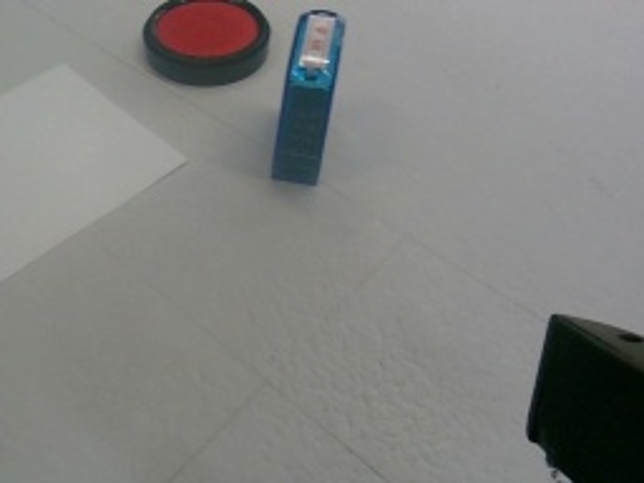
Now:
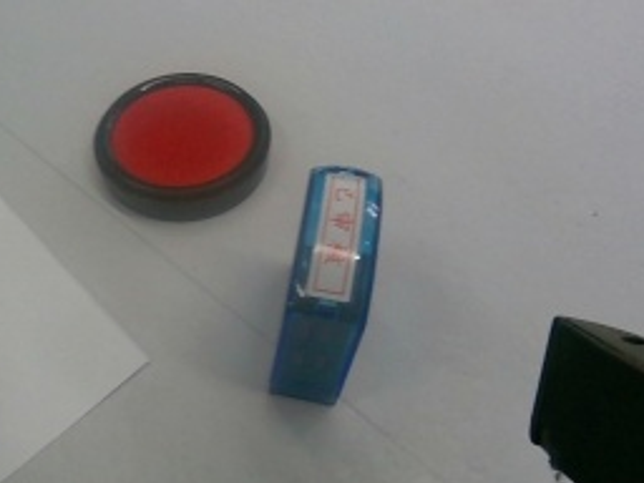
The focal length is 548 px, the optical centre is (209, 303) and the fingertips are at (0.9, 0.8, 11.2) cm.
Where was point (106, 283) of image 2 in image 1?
[153, 118]
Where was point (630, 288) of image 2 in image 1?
[519, 127]
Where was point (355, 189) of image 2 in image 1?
[328, 24]
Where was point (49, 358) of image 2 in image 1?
[114, 159]
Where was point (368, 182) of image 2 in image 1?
[337, 20]
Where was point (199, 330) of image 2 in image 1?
[221, 146]
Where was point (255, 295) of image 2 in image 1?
[259, 127]
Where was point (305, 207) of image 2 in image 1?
[296, 33]
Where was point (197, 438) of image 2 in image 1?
[222, 203]
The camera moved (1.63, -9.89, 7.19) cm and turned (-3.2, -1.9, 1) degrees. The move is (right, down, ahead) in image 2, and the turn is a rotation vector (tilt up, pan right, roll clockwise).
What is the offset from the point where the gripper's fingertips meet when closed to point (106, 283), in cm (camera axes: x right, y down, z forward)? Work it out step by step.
In image 1: (153, 118)
Lens distortion: small
Without the rotation = (153, 118) rotated by (3.2, 1.9, -1) degrees = (167, 85)
Parallax in y = 85 − 283 = -198 px
Pixels from centre = 85 − 303 = -218 px
Depth = (focal length × move down − pixels from centre × move ahead) / parallax = (548 × (-9.89) − (-218) × 7.19) / (-198) = (-5419.72 − (-1567.42)) / (-198) = -3852.3 / (-198) = 19.5 cm
Right of the camera = (x − centre x) × depth / focal length = (106 − 209) × 19.5 / 548 = -3.7 cm
Down from the camera = (y − centre y) × depth / focal length = (283 − 303) × 19.5 / 548 = -0.7 cm
Offset = (right, down, depth) − fingertips = (-3.7, -0.7, 19.5) − (0.9, 0.8, 11.2) = (-4.6, -1.5, 8.3) cm
Between the fingers? no
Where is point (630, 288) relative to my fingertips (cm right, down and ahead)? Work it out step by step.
In image 1: (519, 127)
Lens distortion: small
Without the rotation = (519, 127) rotated by (3.2, 1.9, -1) degrees = (547, 83)
Parallax in y = 83 − 288 = -205 px
Pixels from centre = 83 − 303 = -220 px
Depth = (focal length × move down − pixels from centre × move ahead) / parallax = (548 × (-9.89) − (-220) × 7.19) / (-205) = (-5419.72 − (-1581.8)) / (-205) = -3837.92 / (-205) = 18.7 cm
Right of the camera = (x − centre x) × depth / focal length = (630 − 209) × 18.7 / 548 = 14.4 cm
Down from the camera = (y − centre y) × depth / focal length = (288 − 303) × 18.7 / 548 = -0.5 cm
Offset = (right, down, depth) − fingertips = (14.4, -0.5, 18.7) − (0.9, 0.8, 11.2) = (13.5, -1.3, 7.5) cm
Between the fingers? no
